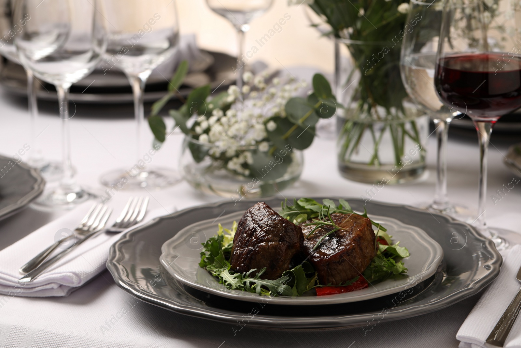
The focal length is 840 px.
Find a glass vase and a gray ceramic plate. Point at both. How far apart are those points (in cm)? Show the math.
Glass vase: at (376, 115), depth ~ 86.7 cm
Gray ceramic plate: at (416, 300), depth ~ 56.9 cm
Offset across the image ~ 14.6 cm
Depth offset = 86.7 - 56.9 = 29.8 cm
Total distance = sqrt(offset across the image**2 + depth offset**2) = sqrt(14.6**2 + 29.8**2) = 33.2 cm
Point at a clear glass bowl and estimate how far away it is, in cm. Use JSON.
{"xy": [234, 181], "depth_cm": 82.7}
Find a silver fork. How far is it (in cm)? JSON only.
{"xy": [118, 226], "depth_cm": 71.7}
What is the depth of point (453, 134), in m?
1.020
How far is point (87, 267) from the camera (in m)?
0.629
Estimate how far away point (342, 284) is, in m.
0.578
